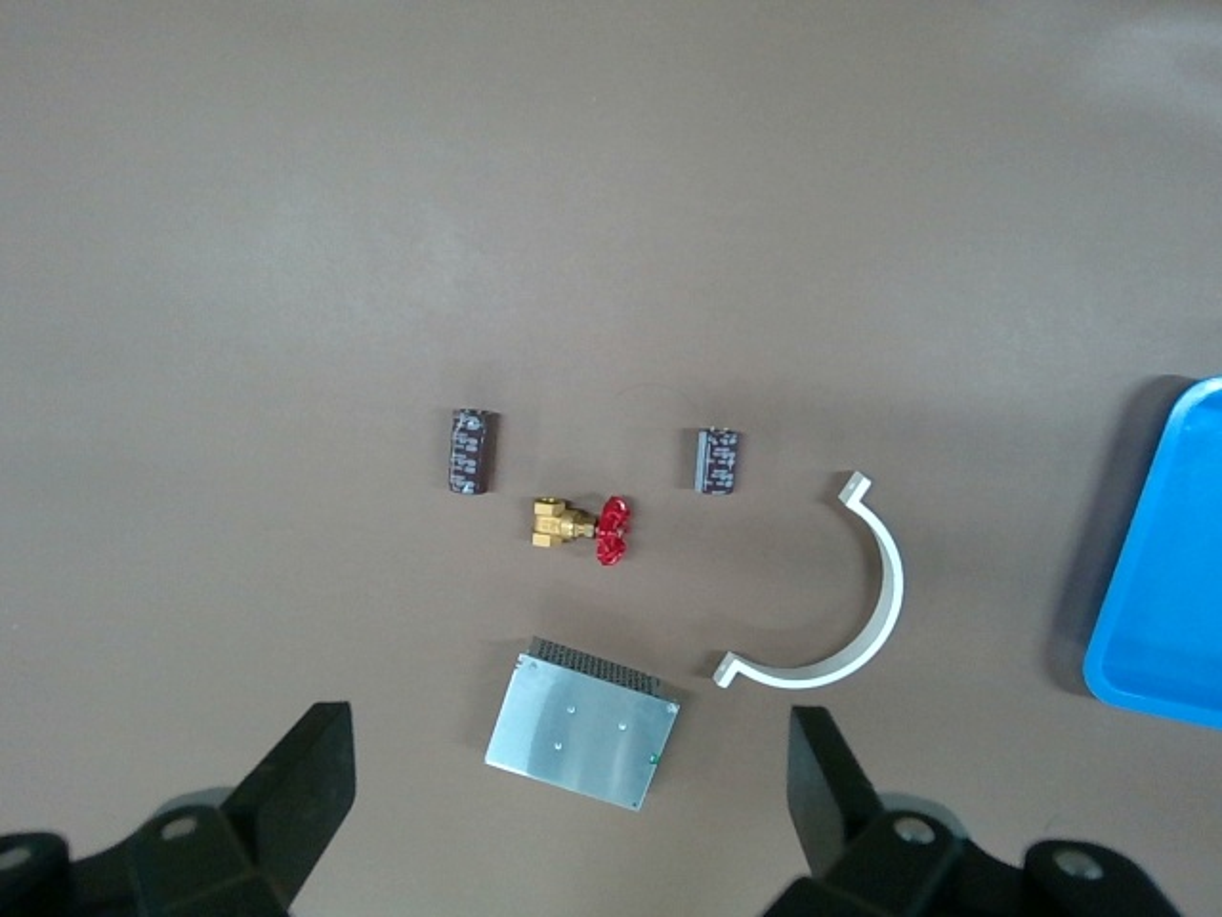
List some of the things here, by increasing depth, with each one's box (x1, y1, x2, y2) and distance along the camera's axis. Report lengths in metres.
brass valve: [533, 497, 598, 548]; 0.562 m
silver metal box: [485, 638, 680, 810]; 0.572 m
blue plastic tray: [1085, 378, 1222, 728]; 0.592 m

